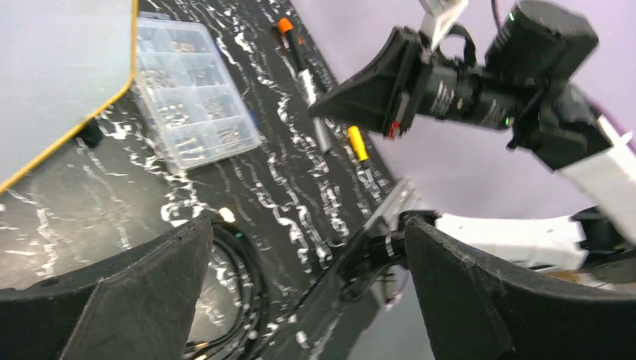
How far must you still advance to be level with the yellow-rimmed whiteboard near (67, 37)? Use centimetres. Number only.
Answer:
17.5
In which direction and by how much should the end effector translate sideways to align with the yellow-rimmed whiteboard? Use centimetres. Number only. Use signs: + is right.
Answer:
-19.7
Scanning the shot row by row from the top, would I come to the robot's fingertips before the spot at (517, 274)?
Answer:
yes
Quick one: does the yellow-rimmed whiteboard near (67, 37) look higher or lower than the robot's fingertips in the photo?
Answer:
higher
